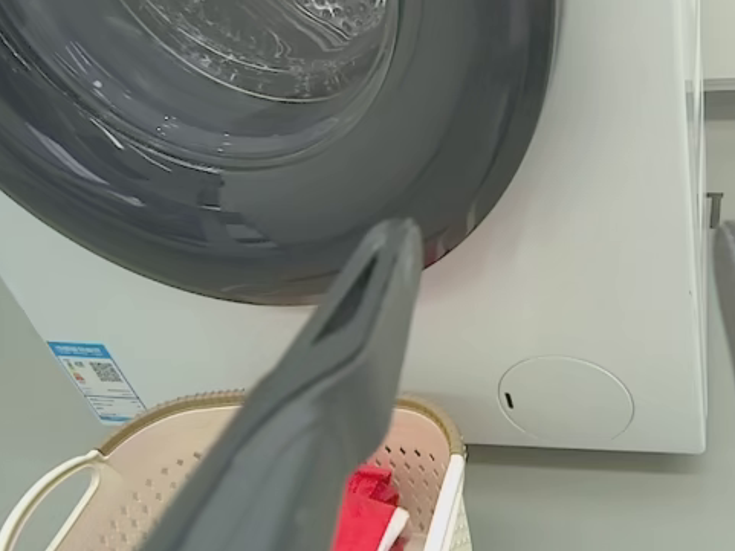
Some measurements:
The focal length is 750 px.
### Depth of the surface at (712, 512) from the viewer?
Approximately 0.548 m.

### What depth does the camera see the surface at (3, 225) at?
Its depth is about 0.648 m.

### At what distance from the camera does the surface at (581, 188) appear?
Around 0.443 m.

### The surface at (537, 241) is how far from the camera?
It's about 0.481 m away.

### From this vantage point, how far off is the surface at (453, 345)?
Close to 0.567 m.

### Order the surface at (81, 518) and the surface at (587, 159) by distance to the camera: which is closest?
That would be the surface at (587, 159).

